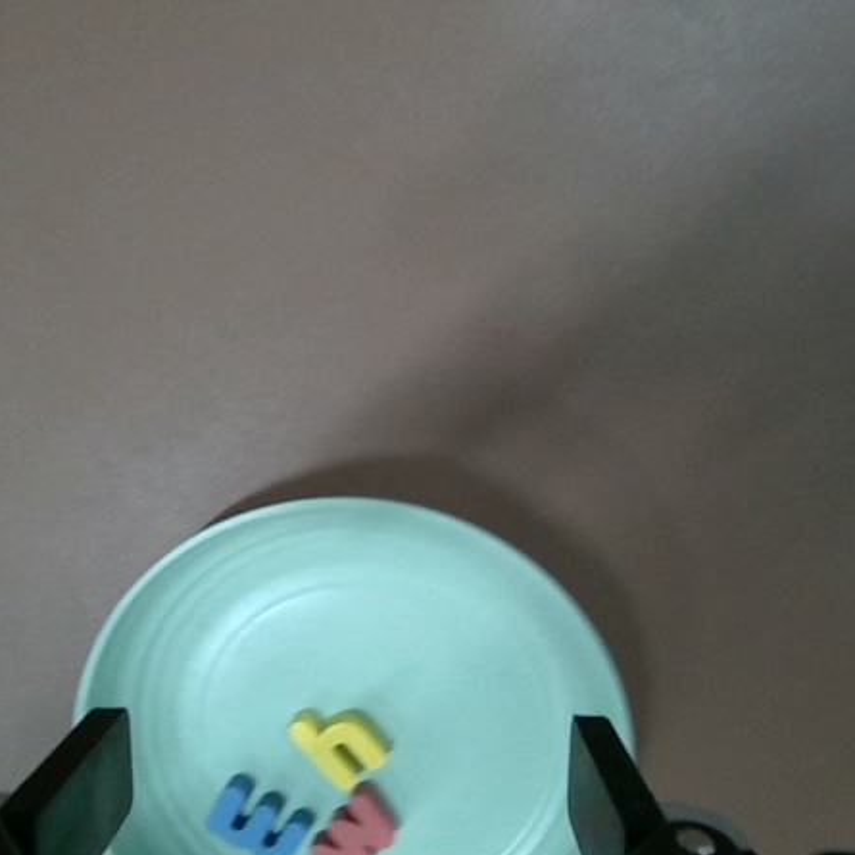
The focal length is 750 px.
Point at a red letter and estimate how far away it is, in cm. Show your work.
Pixel: (356, 830)
Edge pixels: (334, 814), (378, 851)
Size in the image = sqrt((378 - 334)**2 + (851 - 814)**2) = 57 px
Actual size ~ 2.3 cm
Depth = focal length * actual size / size in the image = 750 * 2.3 / 57 = 30.3 cm
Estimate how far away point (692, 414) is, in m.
0.265
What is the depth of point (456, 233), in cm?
25.8
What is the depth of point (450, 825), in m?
0.290
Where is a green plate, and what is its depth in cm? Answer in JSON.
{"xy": [414, 579], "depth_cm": 27.2}
